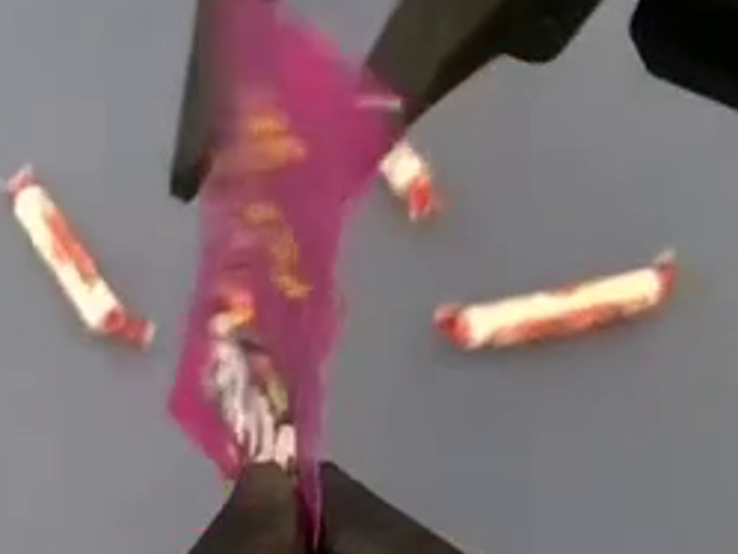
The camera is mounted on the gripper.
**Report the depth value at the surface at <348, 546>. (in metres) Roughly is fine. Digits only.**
0.08

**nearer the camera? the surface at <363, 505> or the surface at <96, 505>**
surface at <363, 505>

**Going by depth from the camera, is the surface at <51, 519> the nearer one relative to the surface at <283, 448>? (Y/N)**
N.

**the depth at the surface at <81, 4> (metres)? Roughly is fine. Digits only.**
0.41

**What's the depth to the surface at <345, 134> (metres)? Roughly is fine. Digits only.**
0.11

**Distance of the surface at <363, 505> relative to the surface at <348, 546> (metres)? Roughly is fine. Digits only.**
0.01

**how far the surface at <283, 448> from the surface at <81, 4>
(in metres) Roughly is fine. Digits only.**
0.35

